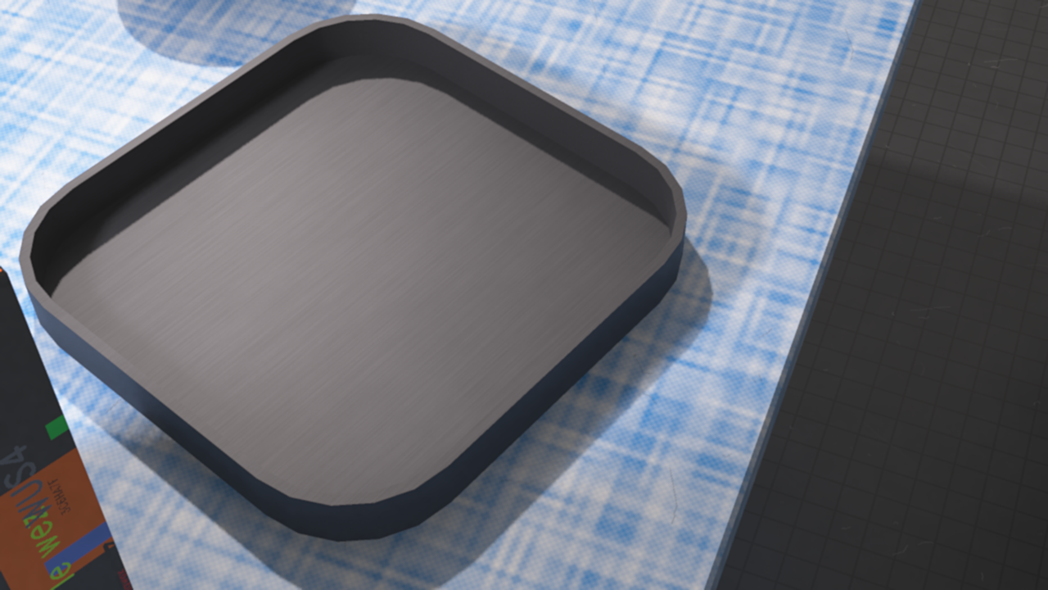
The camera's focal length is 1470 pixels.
farther from lens, the tray @ <355, 270> or pixel <928, 192> ... pixel <928, 192>
pixel <239, 276> farther than pixel <372, 524> by ... 8.5 centimeters
pixel <1032, 132> z-depth ... 154.7 centimeters
distance between the tray @ <355, 270> and pixel <544, 491> ... 13.1 centimeters
deeper object, pixel <313, 158> vs pixel <544, 491> ... pixel <313, 158>
depth reading for pixel <238, 292> ... 59.7 centimeters
